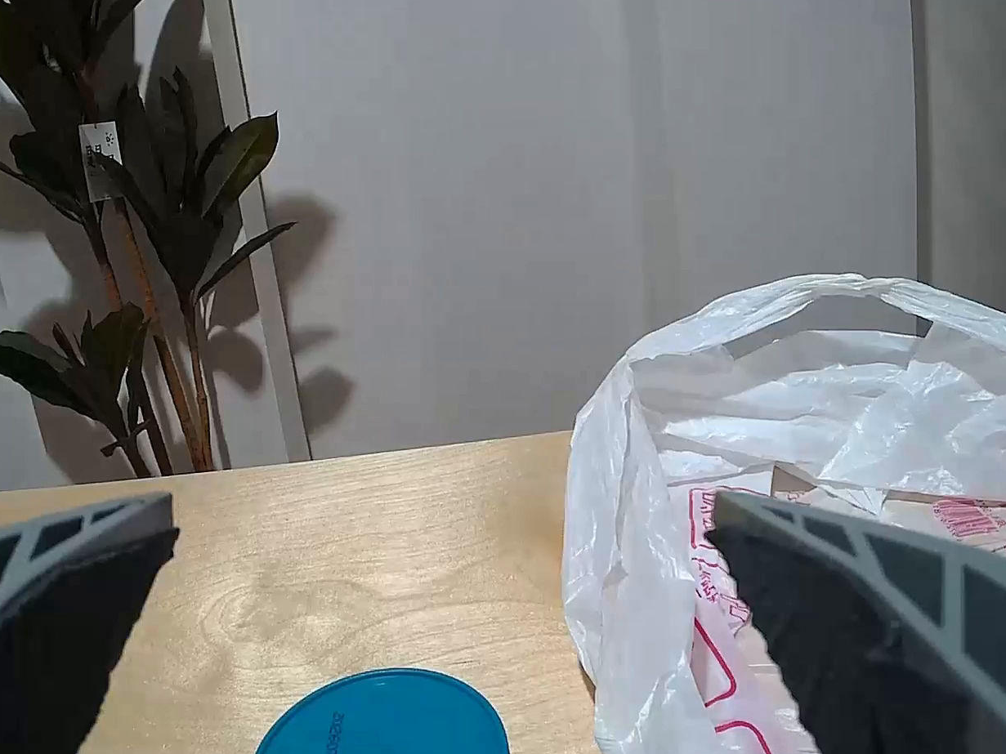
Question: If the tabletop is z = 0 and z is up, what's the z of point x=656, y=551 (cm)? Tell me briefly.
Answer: Its height is 7 cm.

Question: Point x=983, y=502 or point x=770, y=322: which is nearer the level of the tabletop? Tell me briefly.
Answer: Point x=983, y=502 is lower.

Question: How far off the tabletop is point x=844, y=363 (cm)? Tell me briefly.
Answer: Its height is 6 cm.

